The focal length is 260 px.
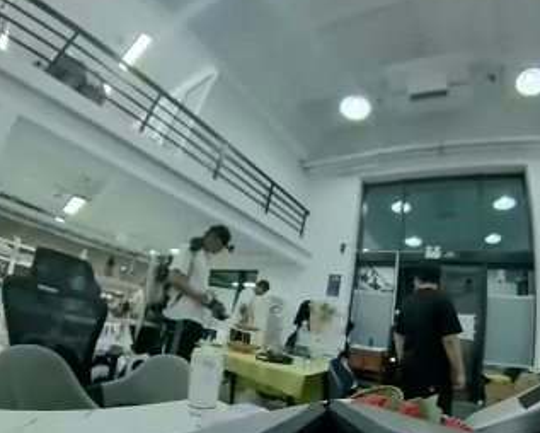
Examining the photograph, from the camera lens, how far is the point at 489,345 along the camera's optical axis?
315.0 centimetres

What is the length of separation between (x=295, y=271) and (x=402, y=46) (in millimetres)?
4978

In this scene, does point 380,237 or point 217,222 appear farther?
point 380,237

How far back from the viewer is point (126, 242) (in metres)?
3.066

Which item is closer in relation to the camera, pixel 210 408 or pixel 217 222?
pixel 210 408

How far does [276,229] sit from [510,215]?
473.0 cm

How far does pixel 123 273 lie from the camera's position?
10.352 ft

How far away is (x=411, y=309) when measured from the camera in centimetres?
168.2

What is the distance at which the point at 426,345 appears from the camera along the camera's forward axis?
148.4 cm

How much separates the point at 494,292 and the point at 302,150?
519.2cm

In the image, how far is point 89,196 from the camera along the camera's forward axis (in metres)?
4.161

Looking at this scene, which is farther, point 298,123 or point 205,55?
point 298,123

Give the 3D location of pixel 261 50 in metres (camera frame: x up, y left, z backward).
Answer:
(3.068, 0.239, -4.622)

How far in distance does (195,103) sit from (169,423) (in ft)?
16.674

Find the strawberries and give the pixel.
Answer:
(423,409)

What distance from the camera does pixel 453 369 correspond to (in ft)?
4.375

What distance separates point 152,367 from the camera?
3.662 ft

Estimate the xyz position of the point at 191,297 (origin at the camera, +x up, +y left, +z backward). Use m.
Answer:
(-0.667, 0.687, -2.136)
